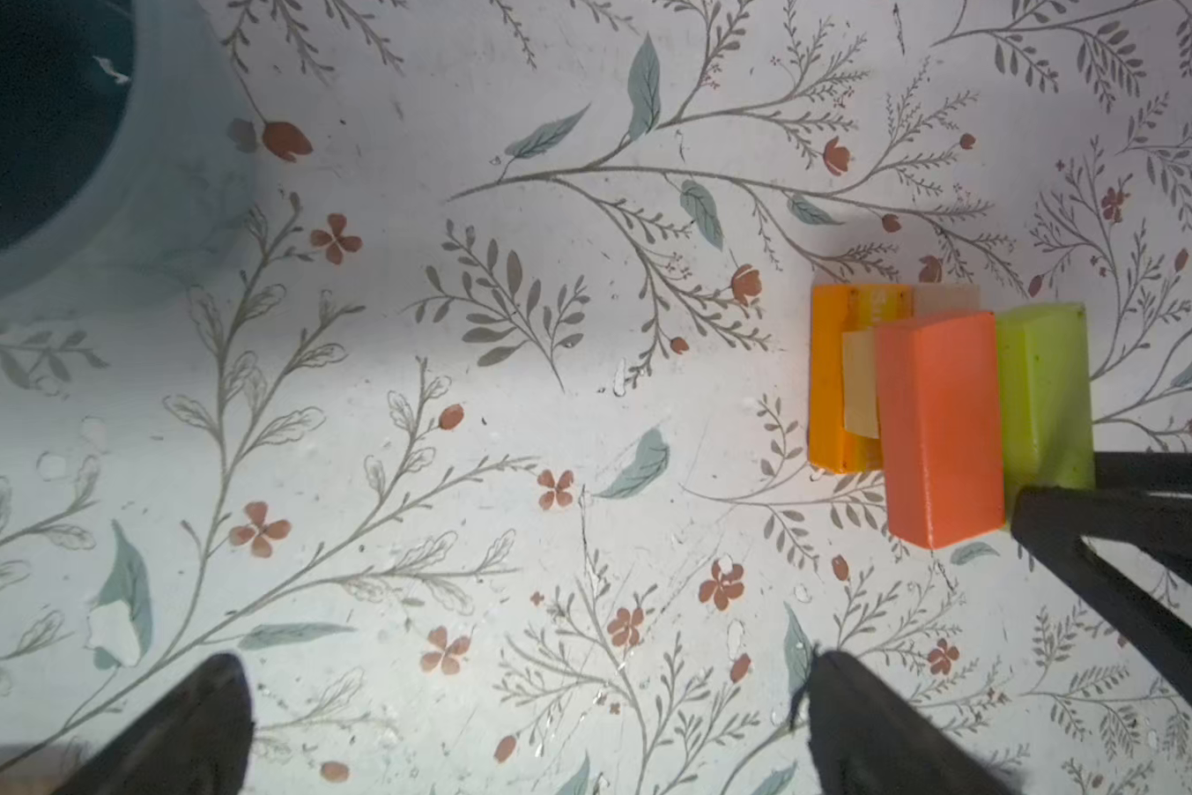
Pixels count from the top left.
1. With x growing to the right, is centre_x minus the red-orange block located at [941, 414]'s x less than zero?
Yes.
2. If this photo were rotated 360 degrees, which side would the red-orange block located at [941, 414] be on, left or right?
Right.
